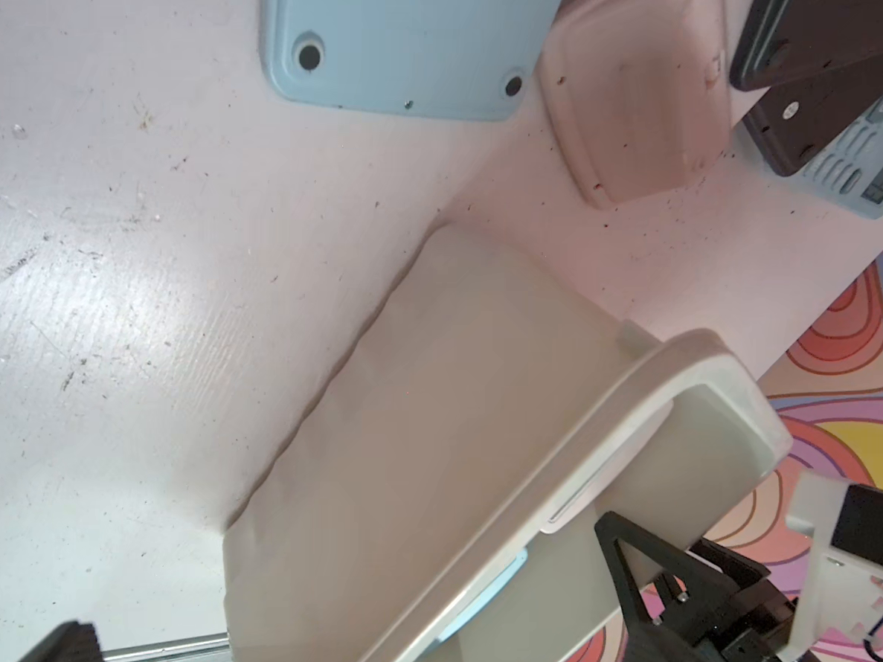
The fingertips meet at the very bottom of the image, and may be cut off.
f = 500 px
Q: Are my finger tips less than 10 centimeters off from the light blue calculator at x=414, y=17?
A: no
